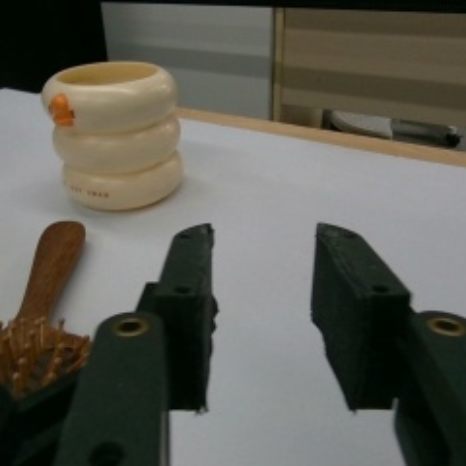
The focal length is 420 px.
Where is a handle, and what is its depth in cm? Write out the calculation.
Location: (61, 241)
Opposite edges: (33, 264), (66, 277)
Apparent size = sqrt((66 - 33)^2 + (277 - 264)^2) = 35 px
Real size ≈ 2.3 cm
Distance = focal length * real size / apparent size = 420 * 2.3 / 35 = 27.6 cm
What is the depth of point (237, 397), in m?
0.20
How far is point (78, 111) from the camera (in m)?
0.29
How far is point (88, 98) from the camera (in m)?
0.29
